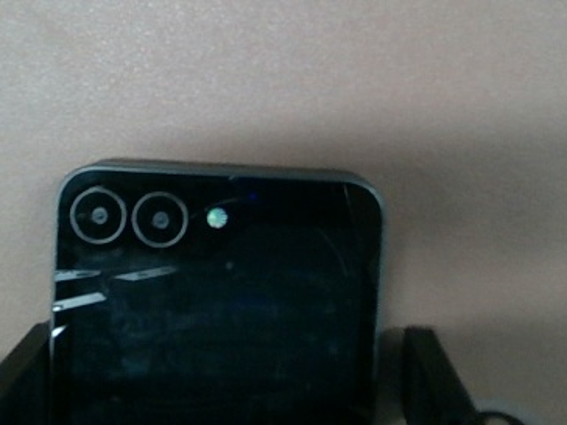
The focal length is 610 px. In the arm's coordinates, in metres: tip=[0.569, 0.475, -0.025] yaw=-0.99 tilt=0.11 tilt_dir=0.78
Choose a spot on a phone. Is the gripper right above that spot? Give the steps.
Phone: at (215, 315)
Where the gripper would land: (239, 346)
Error right in the picture ≈ -0.002 m
Error up in the picture ≈ 0.021 m
Picture right, in the arm's axes = (cos(yaw), sin(yaw)) = (cos(-0.99), sin(-0.99)) = (0.549, -0.836)
Picture up, in the arm's axes = (-sin(yaw), cos(yaw)) = (0.836, 0.549)
Move = error right × picture right + error up × picture up = -0.002 × (0.549, -0.836) + 0.021 × (0.836, 0.549) = (0.016, 0.013) m
New position = tip + move = (0.569, 0.475) + (0.016, 0.013) = (0.585, 0.488) m
Distance to move = √(0.016² + 0.013²) = 0.021 m
Lined up (within 0.02 m)? 0.021 ≥ 0.02, so no
